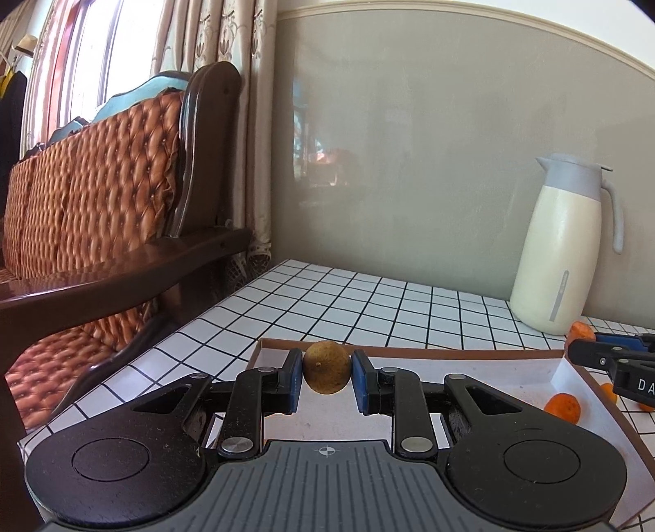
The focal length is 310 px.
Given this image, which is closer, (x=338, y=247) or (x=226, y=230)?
(x=226, y=230)

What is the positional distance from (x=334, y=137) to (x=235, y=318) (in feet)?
1.280

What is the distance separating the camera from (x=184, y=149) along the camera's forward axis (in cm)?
46.0

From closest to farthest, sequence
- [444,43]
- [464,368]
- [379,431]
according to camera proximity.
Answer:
1. [379,431]
2. [464,368]
3. [444,43]

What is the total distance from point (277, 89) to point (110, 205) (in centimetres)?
42.7

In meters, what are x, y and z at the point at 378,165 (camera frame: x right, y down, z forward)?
(0.096, -0.219, 0.540)

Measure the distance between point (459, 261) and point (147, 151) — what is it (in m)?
0.631

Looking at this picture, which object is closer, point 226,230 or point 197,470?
point 197,470

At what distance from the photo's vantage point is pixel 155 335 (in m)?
0.457

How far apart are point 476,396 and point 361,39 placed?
63.4 cm

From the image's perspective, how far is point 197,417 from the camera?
7.6cm

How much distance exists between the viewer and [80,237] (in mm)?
557

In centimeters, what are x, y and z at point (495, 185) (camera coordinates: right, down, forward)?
(30.5, -17.5, 47.2)

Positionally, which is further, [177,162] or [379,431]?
[177,162]

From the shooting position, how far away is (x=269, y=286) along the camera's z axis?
497 millimetres

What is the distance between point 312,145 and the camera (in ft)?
1.865

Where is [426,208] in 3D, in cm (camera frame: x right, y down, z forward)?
(18.4, -13.6, 53.3)

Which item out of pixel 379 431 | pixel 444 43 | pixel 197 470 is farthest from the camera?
pixel 444 43

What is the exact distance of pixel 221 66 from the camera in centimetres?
44.2

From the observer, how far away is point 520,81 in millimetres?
383

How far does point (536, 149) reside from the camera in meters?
0.418

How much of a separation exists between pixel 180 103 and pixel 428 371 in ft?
1.881

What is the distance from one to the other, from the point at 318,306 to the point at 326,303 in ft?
0.048
